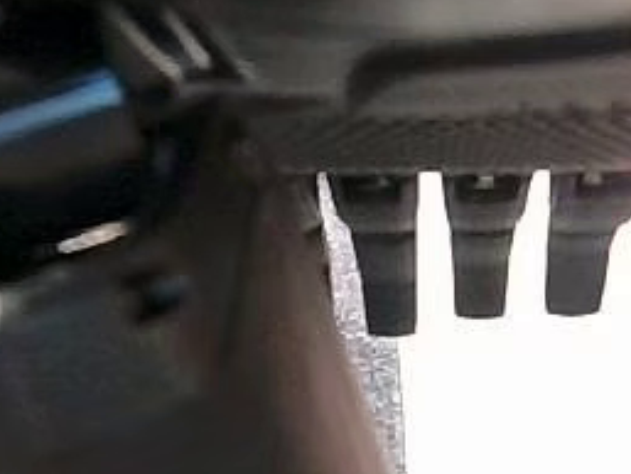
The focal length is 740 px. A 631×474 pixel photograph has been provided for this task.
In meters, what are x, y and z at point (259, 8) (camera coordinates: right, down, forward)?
(-0.003, -0.013, 0.049)

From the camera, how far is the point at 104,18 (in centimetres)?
5.0

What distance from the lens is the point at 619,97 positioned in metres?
0.056

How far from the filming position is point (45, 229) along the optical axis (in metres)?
0.054

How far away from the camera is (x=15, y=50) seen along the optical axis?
52mm

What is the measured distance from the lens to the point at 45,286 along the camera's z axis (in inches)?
1.85

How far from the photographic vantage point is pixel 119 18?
0.165ft

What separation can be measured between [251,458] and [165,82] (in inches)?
0.99

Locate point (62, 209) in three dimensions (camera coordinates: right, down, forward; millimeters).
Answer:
(-17, -1, 53)

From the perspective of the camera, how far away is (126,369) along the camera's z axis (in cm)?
4.7

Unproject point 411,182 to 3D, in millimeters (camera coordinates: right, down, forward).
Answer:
(14, -8, 110)

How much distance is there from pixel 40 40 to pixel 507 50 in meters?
0.029

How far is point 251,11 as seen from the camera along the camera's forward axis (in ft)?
0.160

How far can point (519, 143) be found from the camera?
6.3 cm

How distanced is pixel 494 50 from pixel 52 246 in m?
0.033

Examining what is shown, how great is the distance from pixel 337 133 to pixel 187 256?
0.67 inches

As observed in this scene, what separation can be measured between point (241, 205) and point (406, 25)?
16mm
